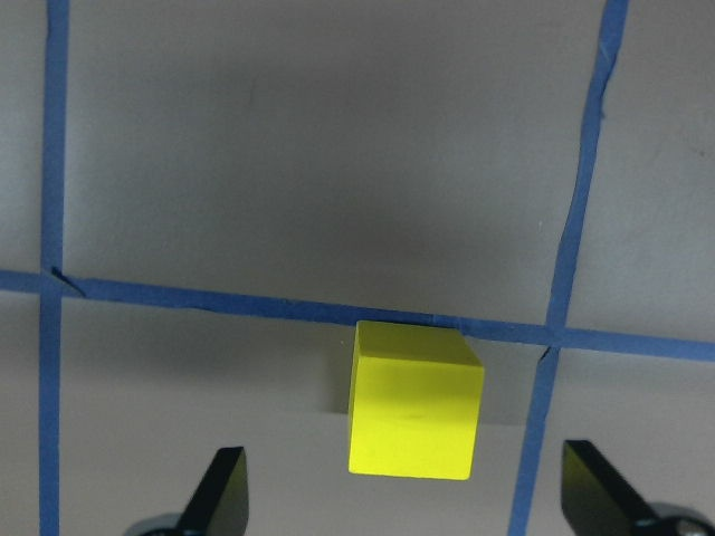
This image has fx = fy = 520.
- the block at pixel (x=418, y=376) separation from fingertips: 4 centimetres.
